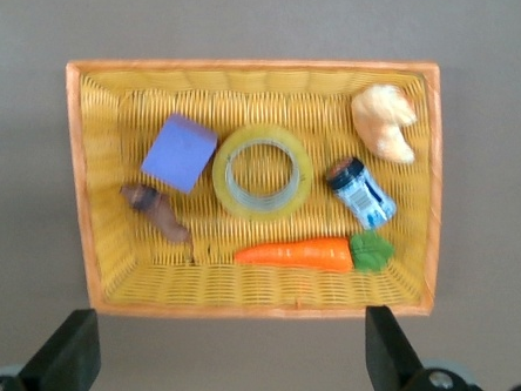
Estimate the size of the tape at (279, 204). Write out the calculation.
Physical span ≈ 11.4 cm
Opposite edges: (212, 173), (312, 173)
Span in pixels = 312 - 212 = 100 px
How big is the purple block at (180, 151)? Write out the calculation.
Physical span ≈ 7.3 cm
Opposite edges: (165, 181), (196, 123)
Span in pixels = √((196 - 165)² + (181 - 123)²) = 66 px
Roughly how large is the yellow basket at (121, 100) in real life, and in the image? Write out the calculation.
Physical span ≈ 39.3 cm
Opposite edges: (76, 188), (440, 188)
Span in pixels = 440 - 76 = 364 px
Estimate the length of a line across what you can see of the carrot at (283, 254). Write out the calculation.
Physical span ≈ 13.9 cm
Opposite edges: (235, 254), (350, 254)
Span in pixels = 350 - 235 = 115 px
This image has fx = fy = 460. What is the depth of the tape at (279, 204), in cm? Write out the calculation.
Distance from the camera = focal length · physical span / span in pixels = 460 · 11.4 / 100 = 52.4 cm
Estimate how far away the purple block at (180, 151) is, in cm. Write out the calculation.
Distance from the camera = focal length · physical span / span in pixels = 460 · 7.3 / 66 = 50.9 cm
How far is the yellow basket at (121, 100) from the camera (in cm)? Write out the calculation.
Distance from the camera = focal length · physical span / span in pixels = 460 · 39.3 / 364 = 49.7 cm
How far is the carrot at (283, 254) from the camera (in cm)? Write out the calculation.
Distance from the camera = focal length · physical span / span in pixels = 460 · 13.9 / 115 = 55.6 cm
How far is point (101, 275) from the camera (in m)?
0.507
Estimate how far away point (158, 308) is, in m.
0.511
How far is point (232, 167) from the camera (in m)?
0.547
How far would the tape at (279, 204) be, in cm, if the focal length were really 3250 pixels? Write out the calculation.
Distance from the camera = focal length · physical span / span in pixels = 3250 · 11.4 / 100 = 370.5 cm
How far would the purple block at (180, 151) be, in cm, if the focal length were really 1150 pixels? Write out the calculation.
Distance from the camera = focal length · physical span / span in pixels = 1150 · 7.3 / 66 = 127.2 cm
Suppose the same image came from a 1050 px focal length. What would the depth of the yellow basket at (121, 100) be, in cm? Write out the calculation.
Distance from the camera = focal length · physical span / span in pixels = 1050 · 39.3 / 364 = 113.4 cm
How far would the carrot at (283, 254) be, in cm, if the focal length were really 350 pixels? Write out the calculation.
Distance from the camera = focal length · physical span / span in pixels = 350 · 13.9 / 115 = 42.3 cm
